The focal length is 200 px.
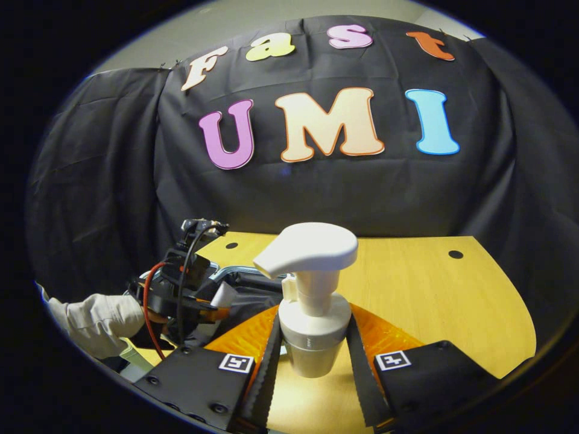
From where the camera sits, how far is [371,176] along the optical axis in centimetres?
61.2

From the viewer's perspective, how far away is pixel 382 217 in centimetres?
65.2

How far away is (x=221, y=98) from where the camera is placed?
65.7 cm

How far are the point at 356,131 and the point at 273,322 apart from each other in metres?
0.665

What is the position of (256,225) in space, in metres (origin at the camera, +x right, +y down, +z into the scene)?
(-0.146, 0.040, 0.842)

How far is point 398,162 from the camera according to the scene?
0.561 m

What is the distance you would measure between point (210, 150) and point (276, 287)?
67.8cm

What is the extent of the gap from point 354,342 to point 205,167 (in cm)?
88.9

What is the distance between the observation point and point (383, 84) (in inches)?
18.77

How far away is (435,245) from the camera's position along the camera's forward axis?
21.35 inches

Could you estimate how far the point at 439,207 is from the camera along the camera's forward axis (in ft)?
1.830

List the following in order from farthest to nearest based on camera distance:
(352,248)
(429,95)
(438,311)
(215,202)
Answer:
(215,202) → (429,95) → (438,311) → (352,248)

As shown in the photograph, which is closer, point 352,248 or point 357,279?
point 352,248

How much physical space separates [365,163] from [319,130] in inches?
8.17

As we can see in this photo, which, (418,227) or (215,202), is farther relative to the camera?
(215,202)

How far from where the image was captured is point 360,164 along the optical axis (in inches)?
24.00

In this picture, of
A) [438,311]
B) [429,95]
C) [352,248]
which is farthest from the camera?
[429,95]

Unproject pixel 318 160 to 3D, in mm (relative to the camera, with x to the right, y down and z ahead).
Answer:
(100, -228, 652)

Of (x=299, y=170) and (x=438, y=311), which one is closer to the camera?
(x=438, y=311)

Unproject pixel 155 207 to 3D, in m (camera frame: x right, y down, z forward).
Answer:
(-0.746, -0.063, 0.878)

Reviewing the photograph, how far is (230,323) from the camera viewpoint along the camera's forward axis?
386 mm

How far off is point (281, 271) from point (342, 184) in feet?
2.060

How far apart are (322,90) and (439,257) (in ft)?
2.558
